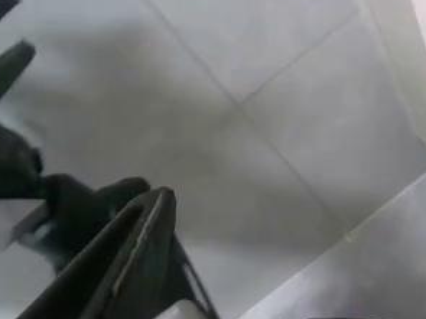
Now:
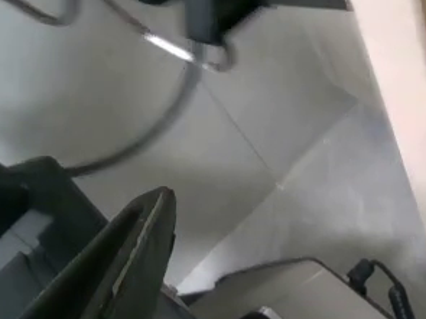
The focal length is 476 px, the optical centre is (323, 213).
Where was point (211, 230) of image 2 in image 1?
[305, 249]
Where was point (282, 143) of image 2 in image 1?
[394, 168]
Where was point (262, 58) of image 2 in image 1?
[385, 79]
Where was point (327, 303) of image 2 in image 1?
out of view
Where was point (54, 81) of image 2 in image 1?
[165, 93]
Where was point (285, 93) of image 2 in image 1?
[405, 116]
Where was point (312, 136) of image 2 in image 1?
out of view
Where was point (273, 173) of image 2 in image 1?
[379, 198]
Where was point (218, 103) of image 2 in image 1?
[331, 123]
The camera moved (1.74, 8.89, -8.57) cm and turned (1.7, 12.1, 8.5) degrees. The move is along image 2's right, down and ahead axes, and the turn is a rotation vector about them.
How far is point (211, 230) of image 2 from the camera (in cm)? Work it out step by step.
Match in image 1: (305, 249)
Lens distortion: small
Corrected for the turn = (305, 249) rotated by (-1.7, -12.1, -8.5) degrees = (209, 274)
Disparity in y = 274 - 230 = 44 px
Pixels from centre = 274 - 213 = 61 px
Depth = (focal length · move down - pixels from centre · move ahead) / disparity = (476 · 8.89 - 61 · (-8.57)) / 44 = (4231.64 - (-522.77)) / 44 = 4754.41 / 44 = 108.1 cm
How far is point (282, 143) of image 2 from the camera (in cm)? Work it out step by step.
Match in image 1: (394, 168)
Lens distortion: small
Corrected for the turn = (394, 168) rotated by (-1.7, -12.1, -8.5) degrees = (287, 180)
Disparity in y = 180 - 143 = 37 px
Pixels from centre = 180 - 213 = -33 px
Depth = (focal length · move down - pixels from centre · move ahead) / disparity = (476 · 8.89 - (-33) · (-8.57)) / 37 = (4231.64 - 282.81) / 37 = 3948.83 / 37 = 106.7 cm
